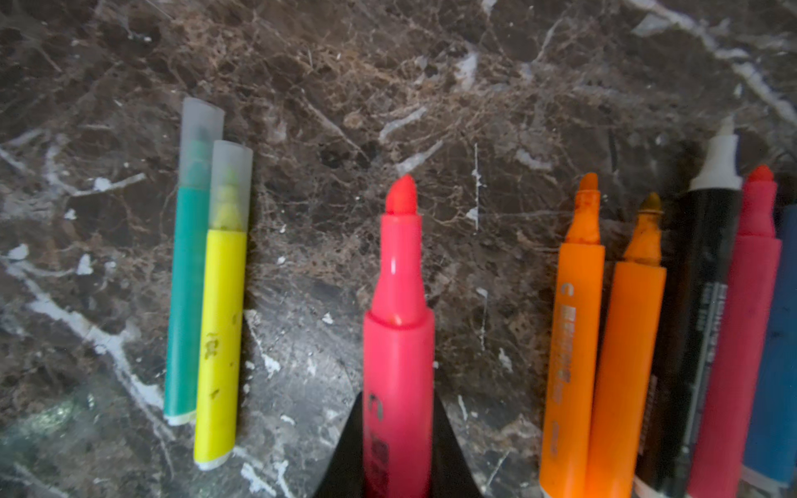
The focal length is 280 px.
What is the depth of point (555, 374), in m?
0.110
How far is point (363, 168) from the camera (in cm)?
12.5
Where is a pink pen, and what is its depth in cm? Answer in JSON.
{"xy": [723, 431], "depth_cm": 9.9}
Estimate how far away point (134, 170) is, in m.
0.137
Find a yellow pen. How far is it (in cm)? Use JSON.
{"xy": [231, 177], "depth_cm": 12.0}
